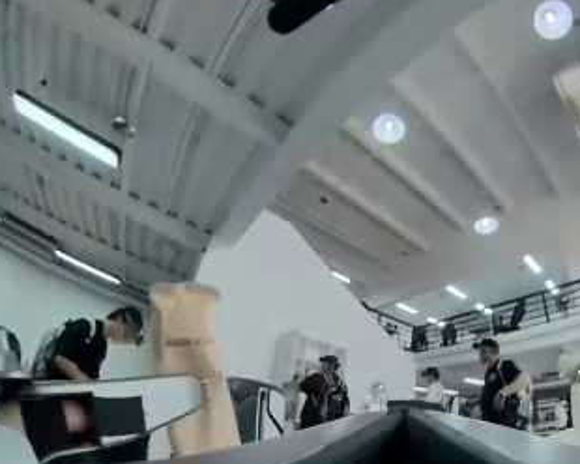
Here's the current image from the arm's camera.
Input: The spot at <543, 29> vs the spot at <358, 105>: how much deeper into the scene is the first?
Output: 2.3 ft
Input: Compute the depth of the spot at <356, 169> in camera coordinates.
Output: 21.5 ft
Input: Can you tell if the spot at <504, 171> is closer to the camera than the spot at <496, 105>?
Output: no
Input: Depth estimate for the spot at <380, 68>, please.
Output: 4.4 ft
Input: Find the depth of the spot at <290, 289>.
Output: 13.9 ft
Input: So how far is the spot at <380, 68> from the spot at <543, 29>?
Output: 10.6 ft
Input: Any idea how far the spot at <496, 105> is from the spot at <504, 171>?
Output: 5.6 ft
